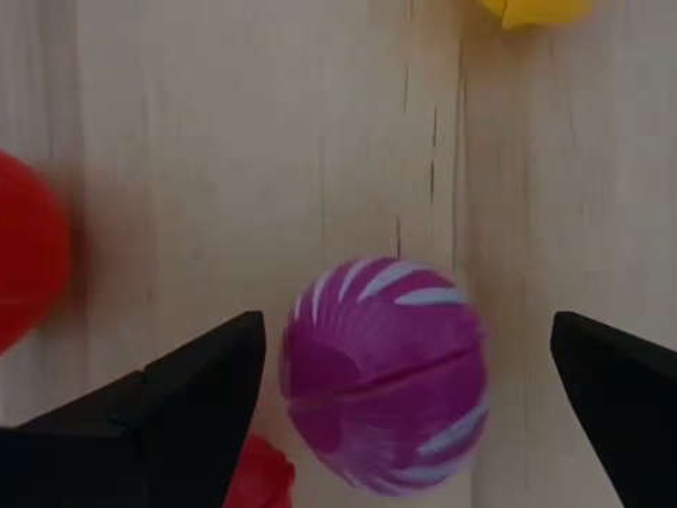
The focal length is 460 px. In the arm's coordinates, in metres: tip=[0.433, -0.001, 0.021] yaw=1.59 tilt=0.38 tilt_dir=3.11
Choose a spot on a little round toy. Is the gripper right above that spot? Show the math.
Little round toy: at (381, 367)
Going straight down, the gripper lands at: (412, 338)
Gap right in the image ≈ -0.008 m
Gap up in the image ≈ -0.003 m
Image right, in the arm's axes = (cos(yaw), sin(yaw)) = (cos(1.59), sin(1.59)) = (-0.019, 1.000)
Image up, in the arm's axes = (-sin(yaw), cos(yaw)) = (-1.000, -0.019)
Move = gap right × image right + gap up × image up = -0.008 × (-0.019, 1.000) + (-0.003) × (-1.000, -0.019) = (0.003, -0.008) m
Goal = tip + move = (0.433, -0.001) + (0.003, -0.008) = (0.436, -0.009) m
Length of the move = √(0.003² + (-0.008)²) = 0.009 m
Lined up (within 0.02 m)? 0.009 < 0.02, so yes
